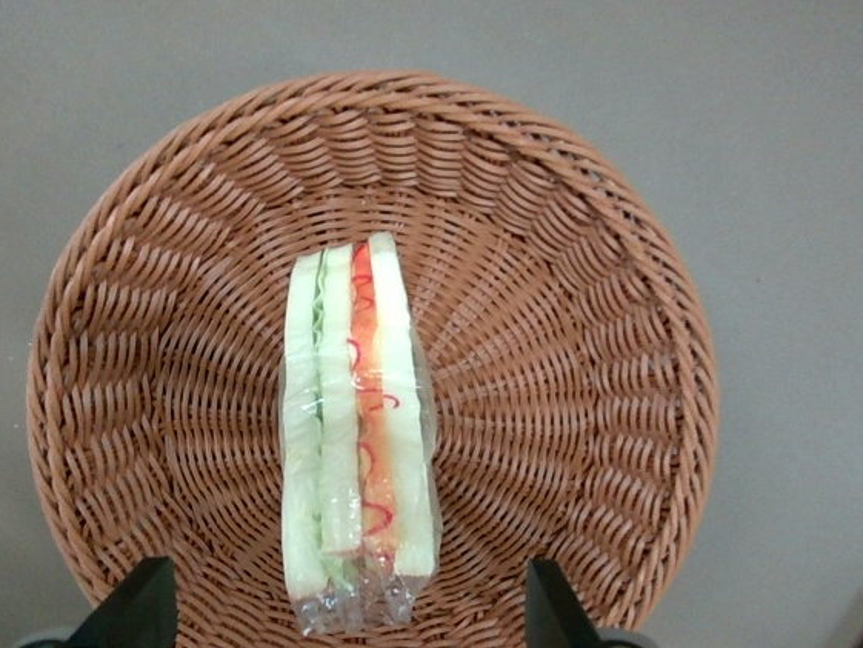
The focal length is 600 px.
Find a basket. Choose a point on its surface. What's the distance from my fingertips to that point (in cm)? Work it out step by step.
Where the fingertips would meet: pixel (355, 568), depth ≈ 16.3 cm
Basket: pixel (580, 277), depth ≈ 27.3 cm
Ahead = object depth − fingertip depth = 27.3 − 16.3 = 11.0 cm
Right of the fingertips ≈ 9.5 cm
Down from the fingertips ≈ -9.8 cm
Straight-line distance = √(ahead² + right² + down²) = √(11.0² + 9.5² + (-9.8)²) = 17.5 cm
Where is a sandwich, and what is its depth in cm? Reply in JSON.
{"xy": [359, 424], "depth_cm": 20.5}
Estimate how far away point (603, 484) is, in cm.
28.8
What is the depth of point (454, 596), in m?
0.31
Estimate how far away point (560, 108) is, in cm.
28.5
